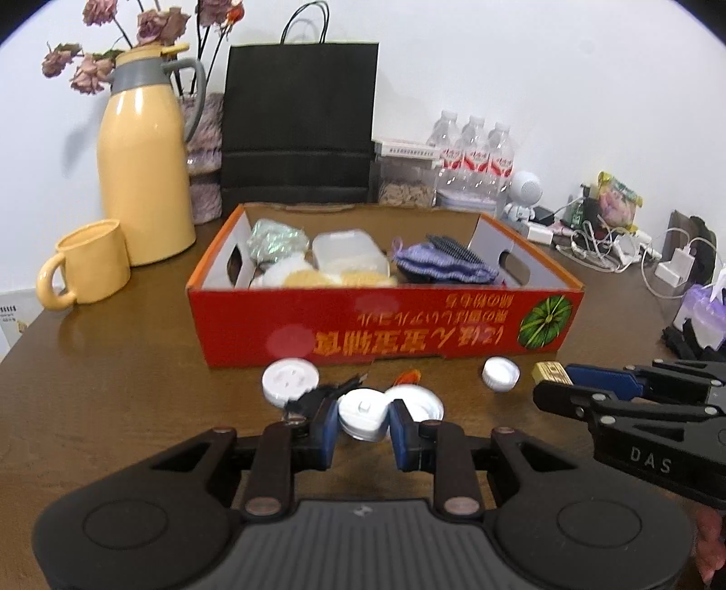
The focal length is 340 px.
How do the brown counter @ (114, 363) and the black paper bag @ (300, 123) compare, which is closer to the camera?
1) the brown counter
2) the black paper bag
1)
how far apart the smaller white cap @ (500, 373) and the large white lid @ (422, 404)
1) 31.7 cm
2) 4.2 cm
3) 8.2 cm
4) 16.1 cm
3)
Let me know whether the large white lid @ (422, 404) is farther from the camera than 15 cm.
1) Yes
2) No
1)
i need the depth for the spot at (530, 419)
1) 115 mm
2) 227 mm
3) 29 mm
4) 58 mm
2)
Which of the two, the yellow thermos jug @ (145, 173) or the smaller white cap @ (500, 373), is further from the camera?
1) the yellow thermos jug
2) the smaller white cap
1)
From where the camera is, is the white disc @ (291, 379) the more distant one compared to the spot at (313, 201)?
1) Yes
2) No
2)
